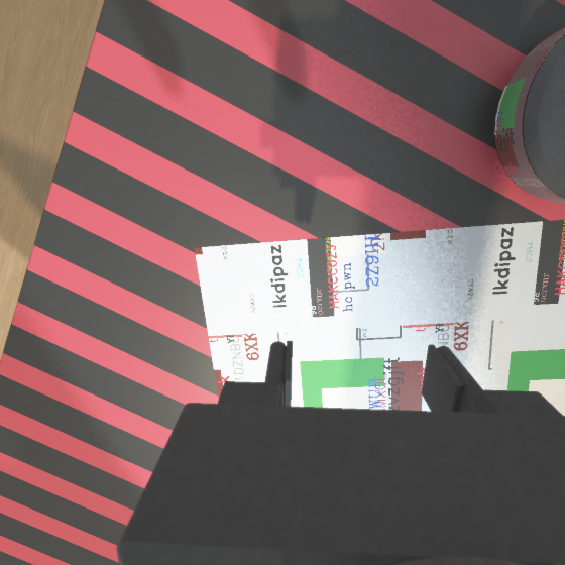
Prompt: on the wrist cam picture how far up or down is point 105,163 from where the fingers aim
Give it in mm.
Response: Up 77 mm

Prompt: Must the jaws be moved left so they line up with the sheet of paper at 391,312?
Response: No

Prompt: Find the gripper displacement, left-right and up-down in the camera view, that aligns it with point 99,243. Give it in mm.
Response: Left 147 mm, up 30 mm

